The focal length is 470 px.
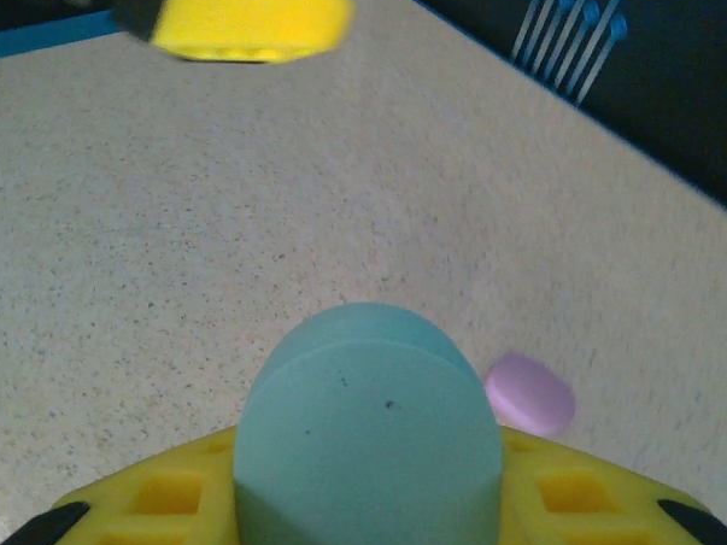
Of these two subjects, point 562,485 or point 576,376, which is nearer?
point 562,485

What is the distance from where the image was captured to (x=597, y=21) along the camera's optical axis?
52.4cm

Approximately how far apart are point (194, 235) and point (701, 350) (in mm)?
418

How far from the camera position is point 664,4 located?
469 millimetres

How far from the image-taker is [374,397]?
0.220ft

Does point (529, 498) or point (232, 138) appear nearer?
point (529, 498)

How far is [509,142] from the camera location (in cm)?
50.6

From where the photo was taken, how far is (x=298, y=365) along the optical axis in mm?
67

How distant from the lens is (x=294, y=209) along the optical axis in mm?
417

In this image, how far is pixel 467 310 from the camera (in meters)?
0.372

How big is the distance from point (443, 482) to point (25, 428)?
1.033 ft

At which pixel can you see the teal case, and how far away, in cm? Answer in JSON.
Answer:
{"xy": [370, 452], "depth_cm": 6.7}

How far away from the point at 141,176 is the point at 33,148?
108 mm

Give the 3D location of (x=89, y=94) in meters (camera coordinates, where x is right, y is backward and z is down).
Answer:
(-0.283, -0.484, -0.184)

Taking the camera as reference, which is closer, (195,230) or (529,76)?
(195,230)

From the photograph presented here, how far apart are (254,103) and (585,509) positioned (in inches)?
20.08

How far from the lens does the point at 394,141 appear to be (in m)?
0.488

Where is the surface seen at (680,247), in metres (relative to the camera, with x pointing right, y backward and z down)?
(0.297, -0.438, -0.023)
